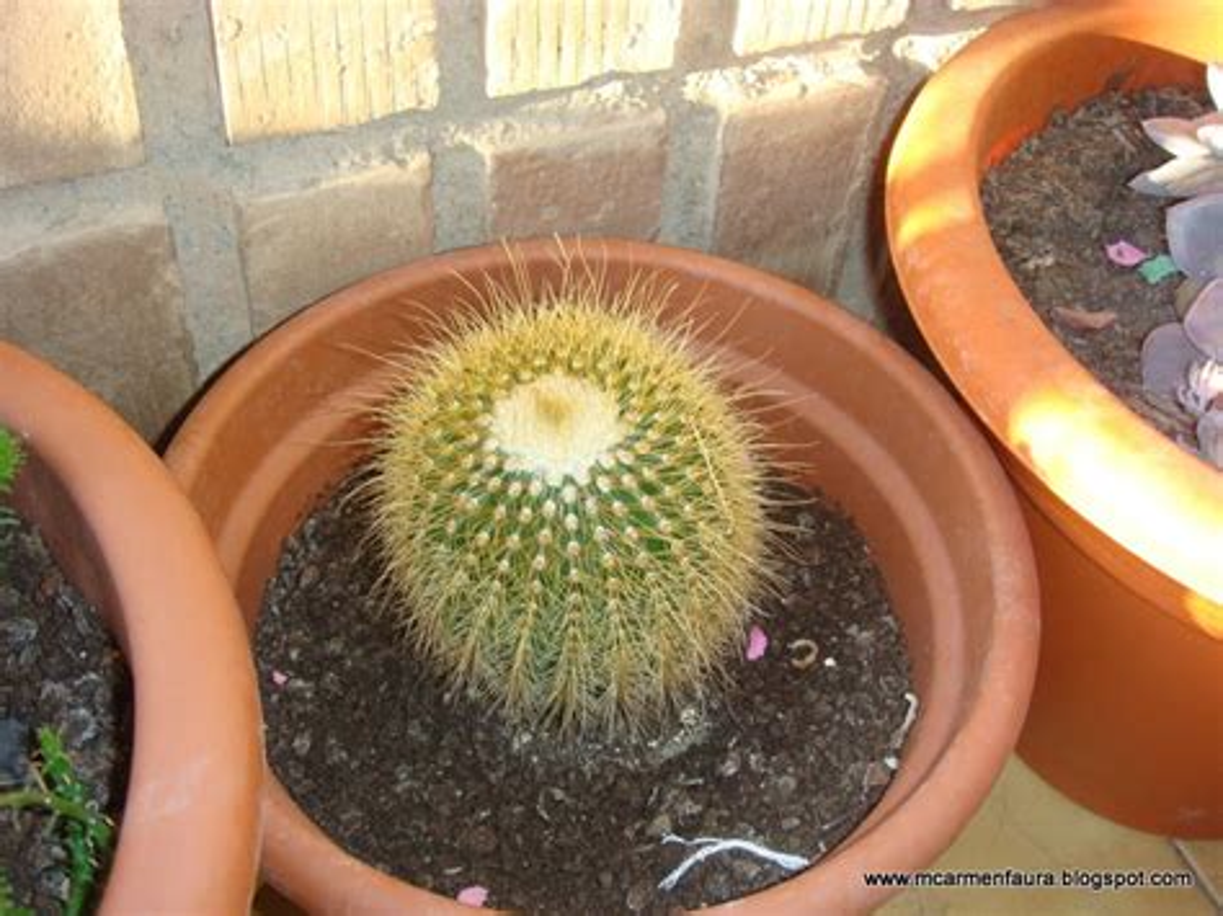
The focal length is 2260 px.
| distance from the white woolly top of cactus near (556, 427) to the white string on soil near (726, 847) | 182 millimetres |
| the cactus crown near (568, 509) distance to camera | 794 millimetres |
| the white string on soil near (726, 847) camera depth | 857 millimetres |
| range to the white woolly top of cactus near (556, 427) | 794 millimetres |
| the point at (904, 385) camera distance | 917 millimetres |
